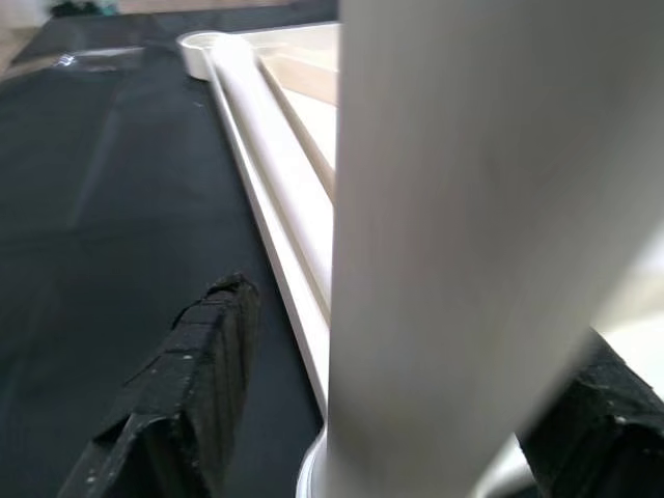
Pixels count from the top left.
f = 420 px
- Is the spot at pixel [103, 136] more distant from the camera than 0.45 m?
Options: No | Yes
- No
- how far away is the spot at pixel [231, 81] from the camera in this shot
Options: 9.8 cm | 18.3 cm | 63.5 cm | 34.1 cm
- 34.1 cm
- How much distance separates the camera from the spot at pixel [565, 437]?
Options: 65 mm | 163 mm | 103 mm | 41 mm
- 65 mm
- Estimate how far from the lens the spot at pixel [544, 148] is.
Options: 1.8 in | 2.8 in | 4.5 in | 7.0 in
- 1.8 in
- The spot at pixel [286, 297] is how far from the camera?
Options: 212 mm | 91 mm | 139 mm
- 212 mm
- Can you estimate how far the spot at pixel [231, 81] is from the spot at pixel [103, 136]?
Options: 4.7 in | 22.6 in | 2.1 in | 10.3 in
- 4.7 in
